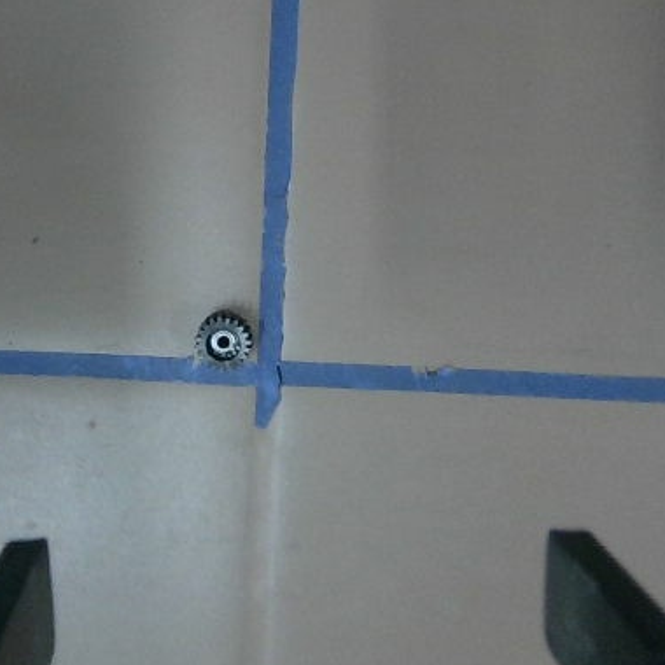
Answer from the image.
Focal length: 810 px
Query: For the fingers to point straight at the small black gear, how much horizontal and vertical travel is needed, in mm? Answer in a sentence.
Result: Move 16 mm left and 8 mm up to align with the small black gear.
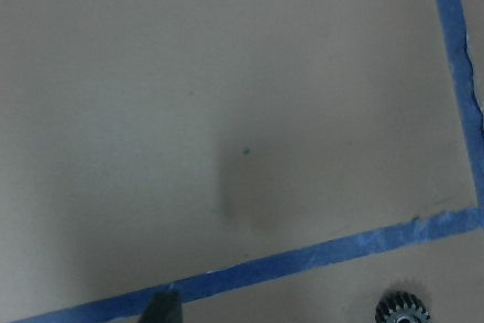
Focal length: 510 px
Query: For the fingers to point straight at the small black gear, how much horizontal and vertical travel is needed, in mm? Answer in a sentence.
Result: Move 32 mm right and 32 mm down to align with the small black gear.
